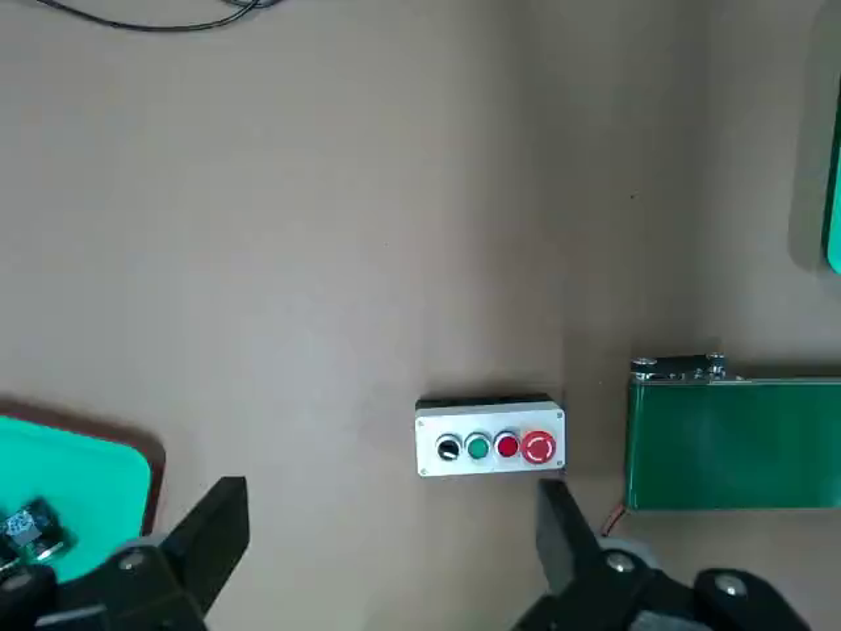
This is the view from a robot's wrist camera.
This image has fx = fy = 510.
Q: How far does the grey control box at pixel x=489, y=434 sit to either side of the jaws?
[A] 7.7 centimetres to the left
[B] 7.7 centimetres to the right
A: [B] 7.7 centimetres to the right
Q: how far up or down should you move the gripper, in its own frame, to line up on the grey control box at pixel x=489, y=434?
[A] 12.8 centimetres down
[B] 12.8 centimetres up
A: [A] 12.8 centimetres down
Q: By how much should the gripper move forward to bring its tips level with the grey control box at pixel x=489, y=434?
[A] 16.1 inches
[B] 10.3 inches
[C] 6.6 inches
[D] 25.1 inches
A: [A] 16.1 inches
